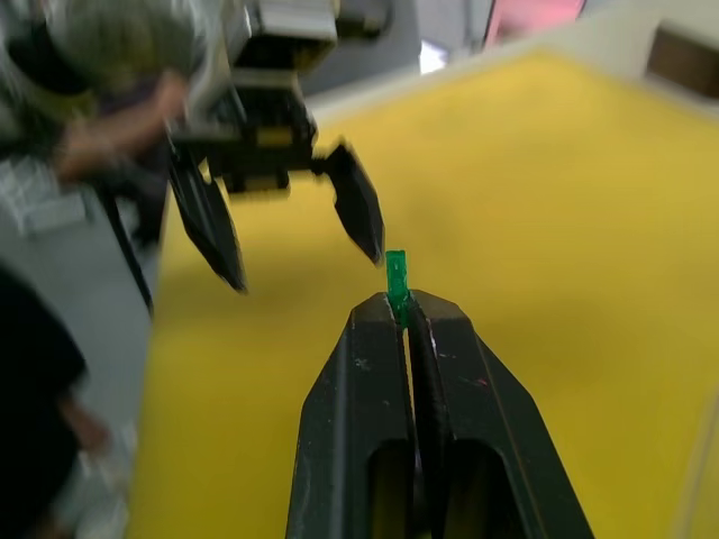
Measured from the camera, the small green fuse at (396, 273) is 10.0 centimeters away.
Measured point to point, the surface at (226, 152) and the small green fuse at (396, 273) are 15.6 centimeters apart.
Looking at the surface at (83, 63) and the surface at (144, 398), the one further back is the surface at (144, 398).
The camera depth at the surface at (226, 152) is 22.2 centimeters.
